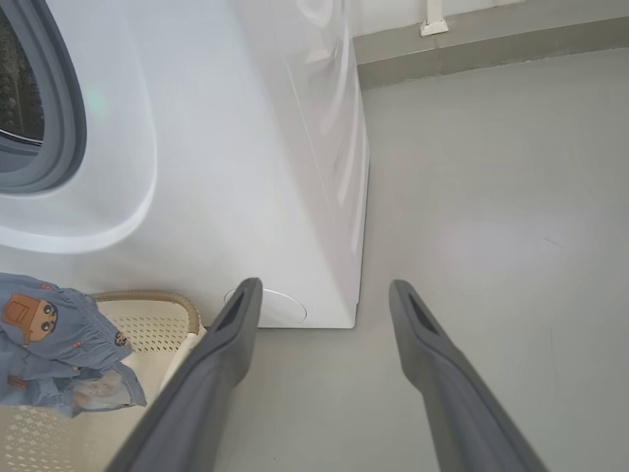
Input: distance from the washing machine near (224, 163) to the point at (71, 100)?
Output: 12.6 cm
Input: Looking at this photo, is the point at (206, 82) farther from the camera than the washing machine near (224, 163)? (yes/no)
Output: no
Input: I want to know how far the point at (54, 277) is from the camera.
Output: 42.8 cm
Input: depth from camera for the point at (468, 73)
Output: 81.8 cm
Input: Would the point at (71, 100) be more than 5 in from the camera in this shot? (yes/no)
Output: yes
